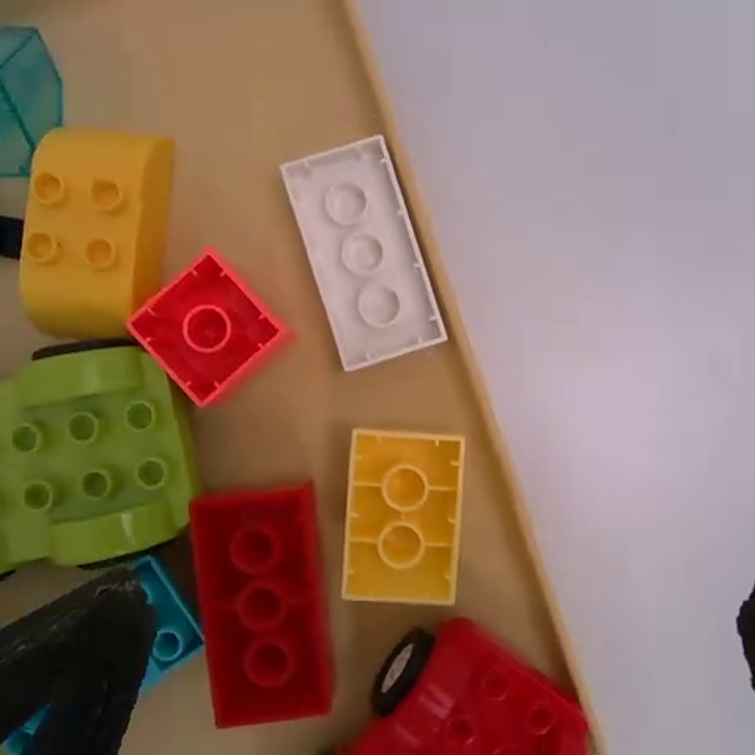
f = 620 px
> My camera shows the rounded yellow block seen at x=95, y=232; should I move up or down in this frame to point straight at it?
up
> Gripper needs to go left or right to reach the small yellow block seen at x=405, y=516?
left
> Across and up/down, how far is the red car from where the TCP is pointing? I need it in centimetres. Leave out the unit. Use signs: + is right and down.
[+1.0, +8.3]
> From the jaws, how far left or right is the white block seen at x=362, y=254? I need it in centimetres. Leave out the unit. Count right as positive.
-2.4
> The red square block seen at x=209, y=329: how do the jaws need to move on all three axes to get there? I need it in centimetres. Leave out the unit. Count right and down and forward as positive.
[-6.5, -1.1, +9.1]
